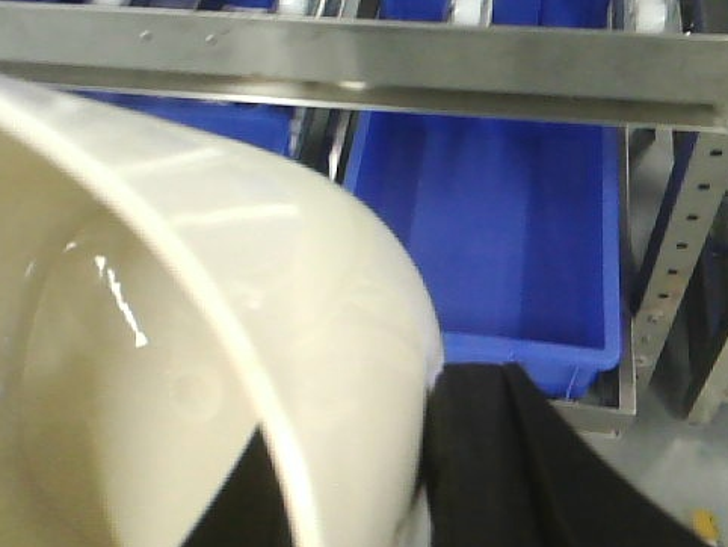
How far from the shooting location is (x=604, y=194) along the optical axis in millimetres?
1024

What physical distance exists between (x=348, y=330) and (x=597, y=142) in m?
1.027

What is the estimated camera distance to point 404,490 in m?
0.098

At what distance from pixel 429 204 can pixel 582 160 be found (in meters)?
0.240

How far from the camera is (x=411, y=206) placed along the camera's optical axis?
1130 mm

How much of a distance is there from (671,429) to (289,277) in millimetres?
1053

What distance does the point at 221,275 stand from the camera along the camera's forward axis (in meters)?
0.084

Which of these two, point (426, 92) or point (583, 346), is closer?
point (426, 92)

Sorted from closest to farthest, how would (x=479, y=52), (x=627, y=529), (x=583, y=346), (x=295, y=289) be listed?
(x=627, y=529) → (x=295, y=289) → (x=479, y=52) → (x=583, y=346)

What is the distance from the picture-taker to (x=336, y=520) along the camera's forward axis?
79 millimetres

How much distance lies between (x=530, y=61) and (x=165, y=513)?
0.462 metres

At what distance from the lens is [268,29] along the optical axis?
56.8cm

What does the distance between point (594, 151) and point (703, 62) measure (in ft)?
1.813

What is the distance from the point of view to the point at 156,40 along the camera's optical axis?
582mm

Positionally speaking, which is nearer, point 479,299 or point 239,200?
point 239,200

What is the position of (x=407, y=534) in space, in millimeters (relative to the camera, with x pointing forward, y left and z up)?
(100, -6, -34)

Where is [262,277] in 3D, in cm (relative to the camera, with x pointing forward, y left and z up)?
(9.2, 1.2, 0.0)

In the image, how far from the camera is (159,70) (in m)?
0.596

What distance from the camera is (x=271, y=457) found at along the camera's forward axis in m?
0.085

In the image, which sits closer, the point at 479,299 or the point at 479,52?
the point at 479,52

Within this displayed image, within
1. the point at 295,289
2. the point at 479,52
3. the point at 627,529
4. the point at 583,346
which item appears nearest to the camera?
the point at 627,529

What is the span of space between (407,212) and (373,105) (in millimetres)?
519

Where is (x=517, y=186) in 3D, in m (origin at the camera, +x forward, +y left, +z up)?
(1.152, -0.239, 0.135)
